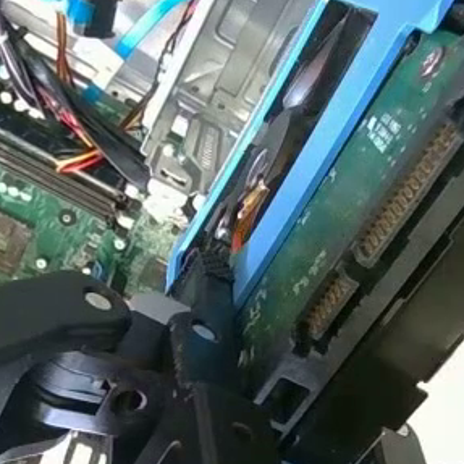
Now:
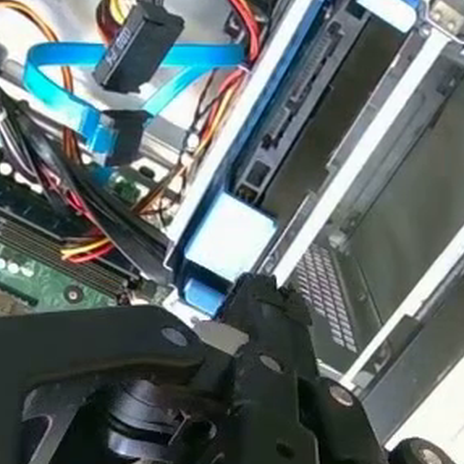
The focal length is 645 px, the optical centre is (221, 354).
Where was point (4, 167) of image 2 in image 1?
[5, 96]
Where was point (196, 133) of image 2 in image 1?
[170, 54]
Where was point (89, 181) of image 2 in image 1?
[80, 99]
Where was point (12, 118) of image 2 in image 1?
[12, 41]
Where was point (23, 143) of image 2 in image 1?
[22, 64]
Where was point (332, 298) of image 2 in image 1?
hidden
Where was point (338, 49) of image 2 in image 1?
out of view
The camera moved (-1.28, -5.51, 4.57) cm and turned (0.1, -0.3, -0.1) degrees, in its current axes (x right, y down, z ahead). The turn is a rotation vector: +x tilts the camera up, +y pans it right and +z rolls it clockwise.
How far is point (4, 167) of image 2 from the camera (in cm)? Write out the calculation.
Match in image 1: (5, 96)
Lens distortion: small
Corrected for the turn = (5, 96) rotated by (-0.1, 0.3, 0.1) degrees = (9, 97)
Shift in y = 97 - 167 = -70 px
Pixels from centre = 97 - 354 = -257 px
Depth = (focal length * move down - pixels from centre * move ahead) / shift = (645 * (-5.51) - (-257) * 4.57) / (-70) = (-3553.95 - (-1174.49)) / (-70) = -2379.46 / (-70) = 34.0 cm
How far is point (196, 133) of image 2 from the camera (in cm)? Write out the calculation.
Match in image 1: (170, 54)
Lens distortion: small
Corrected for the turn = (170, 54) rotated by (-0.1, 0.3, 0.1) degrees = (174, 55)
Shift in y = 55 - 133 = -78 px
Pixels from centre = 55 - 354 = -299 px
Depth = (focal length * move down - pixels from centre * move ahead) / shift = (645 * (-5.51) - (-299) * 4.57) / (-78) = (-3553.95 - (-1366.43)) / (-78) = -2187.52 / (-78) = 28.0 cm
